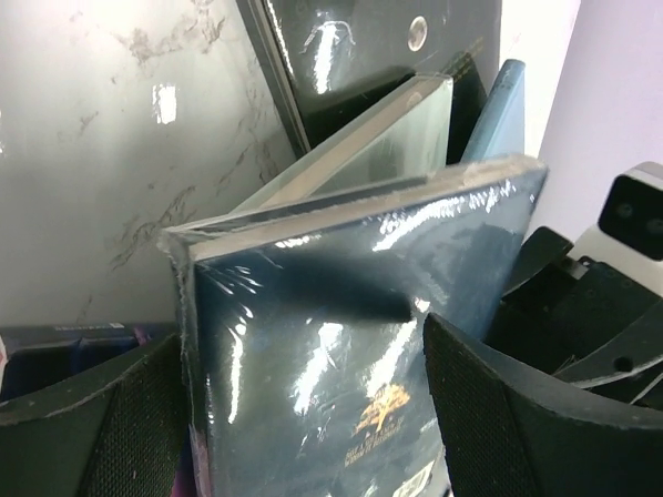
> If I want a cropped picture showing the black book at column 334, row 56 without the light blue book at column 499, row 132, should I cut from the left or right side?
right
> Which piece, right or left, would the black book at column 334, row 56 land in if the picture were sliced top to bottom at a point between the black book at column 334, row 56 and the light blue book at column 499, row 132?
left
